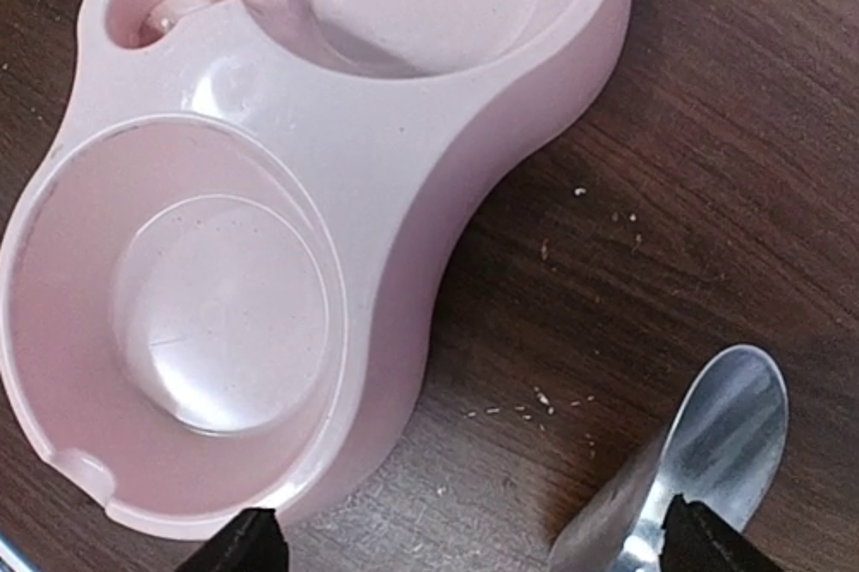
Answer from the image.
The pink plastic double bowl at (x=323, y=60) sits 145 millimeters from the gripper's fingertips.
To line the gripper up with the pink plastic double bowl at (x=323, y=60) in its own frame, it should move 47 millimeters left and 65 millimeters up.
